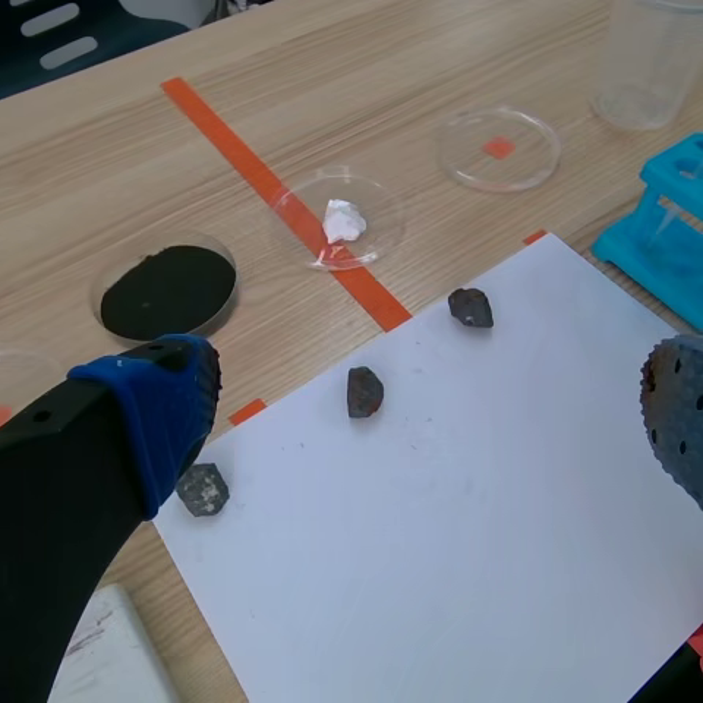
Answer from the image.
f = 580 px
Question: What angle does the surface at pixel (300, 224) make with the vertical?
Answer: About 90 degrees.

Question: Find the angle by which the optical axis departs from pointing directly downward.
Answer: About 34 degrees.

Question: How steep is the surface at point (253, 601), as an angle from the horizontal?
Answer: About 1 degree.

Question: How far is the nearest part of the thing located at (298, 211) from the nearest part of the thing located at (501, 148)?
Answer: About 5.0cm.

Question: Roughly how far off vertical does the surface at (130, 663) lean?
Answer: About 88 degrees.

